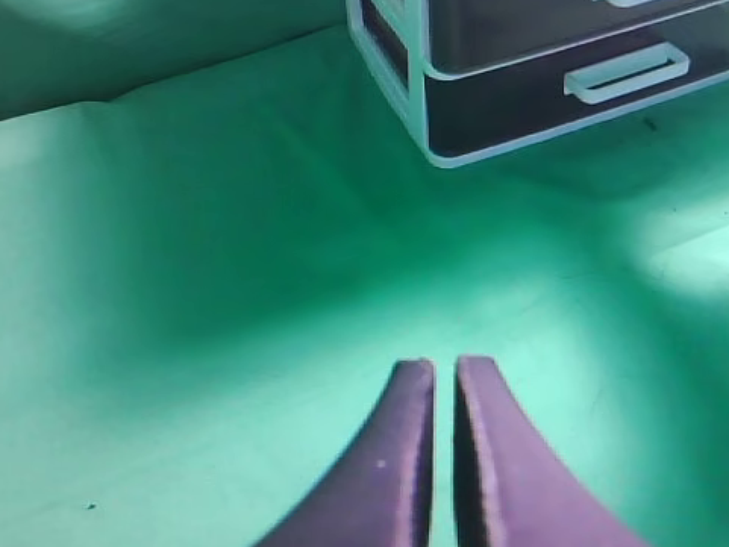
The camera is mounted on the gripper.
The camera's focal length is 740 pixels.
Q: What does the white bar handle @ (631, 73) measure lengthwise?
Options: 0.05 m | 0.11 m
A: 0.11 m
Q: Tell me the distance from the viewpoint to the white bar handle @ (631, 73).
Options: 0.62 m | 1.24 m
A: 0.62 m
